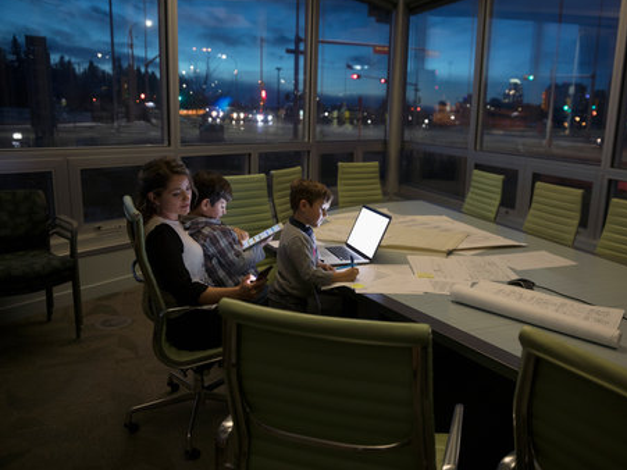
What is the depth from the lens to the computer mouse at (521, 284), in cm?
210.6
